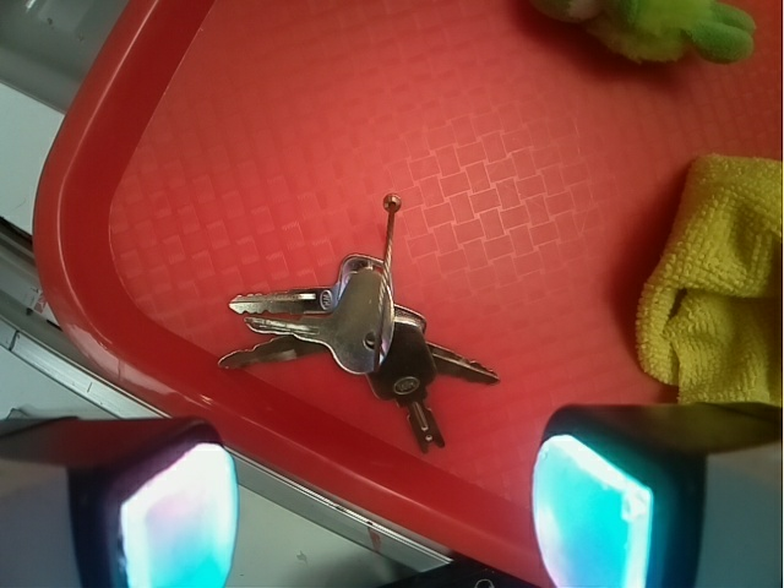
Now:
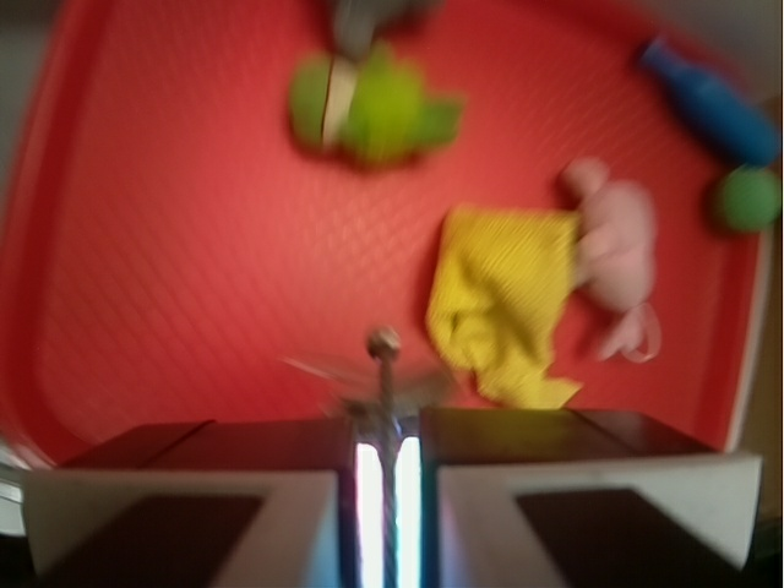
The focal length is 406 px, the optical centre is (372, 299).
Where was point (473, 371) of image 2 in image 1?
[674, 387]
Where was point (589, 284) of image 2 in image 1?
out of view
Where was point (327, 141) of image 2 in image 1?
[577, 10]
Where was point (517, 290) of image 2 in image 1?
out of view
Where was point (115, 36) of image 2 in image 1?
out of view
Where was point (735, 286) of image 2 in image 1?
out of view
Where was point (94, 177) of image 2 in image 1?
out of view
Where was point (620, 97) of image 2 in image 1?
out of view
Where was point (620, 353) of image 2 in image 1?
out of view
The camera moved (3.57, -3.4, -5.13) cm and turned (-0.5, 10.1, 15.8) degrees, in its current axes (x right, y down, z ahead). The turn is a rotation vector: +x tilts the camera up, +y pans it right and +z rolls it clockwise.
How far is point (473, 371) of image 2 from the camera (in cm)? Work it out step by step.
Same point in image 1: (674, 387)
Lens distortion: too large to triangulate
Estimated depth ≈ 21.4 cm
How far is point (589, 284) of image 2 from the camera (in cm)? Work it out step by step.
Same point in image 1: out of view, so can't triangulate
Estimated depth ≈ 21.1 cm
